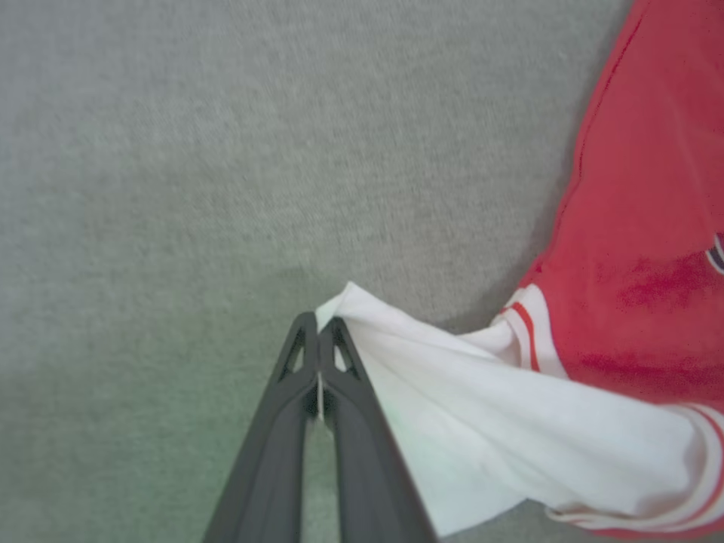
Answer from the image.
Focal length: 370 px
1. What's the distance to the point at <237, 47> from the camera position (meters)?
0.157 meters.
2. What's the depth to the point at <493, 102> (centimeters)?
16.6 centimeters.
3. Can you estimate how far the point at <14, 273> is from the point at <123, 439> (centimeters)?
7.8 centimeters.
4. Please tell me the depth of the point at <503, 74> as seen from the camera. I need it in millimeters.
169 millimeters.
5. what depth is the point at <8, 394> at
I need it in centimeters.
12.0 centimeters.
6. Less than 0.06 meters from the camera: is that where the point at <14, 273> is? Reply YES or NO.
NO.
